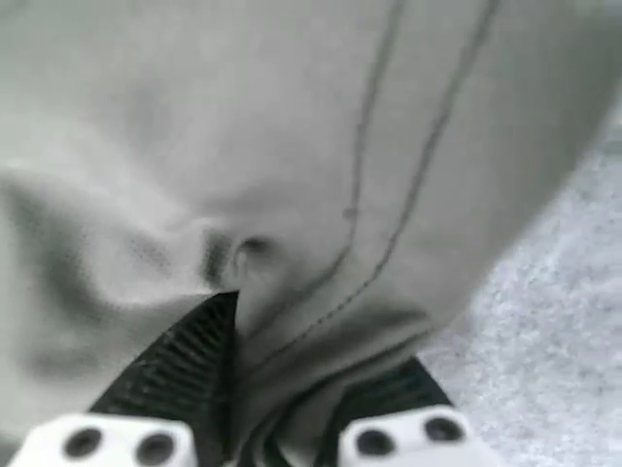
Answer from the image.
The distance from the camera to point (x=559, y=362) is 13 cm.
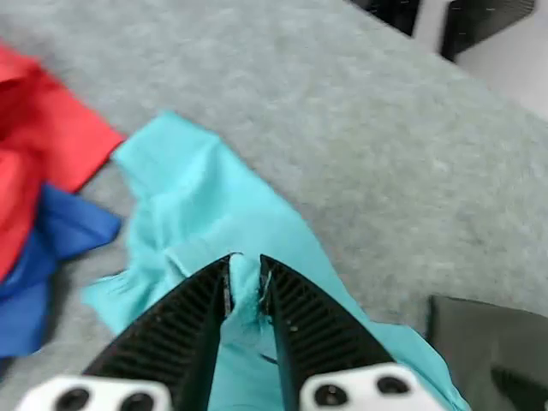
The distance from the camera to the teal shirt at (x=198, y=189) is 29 cm.
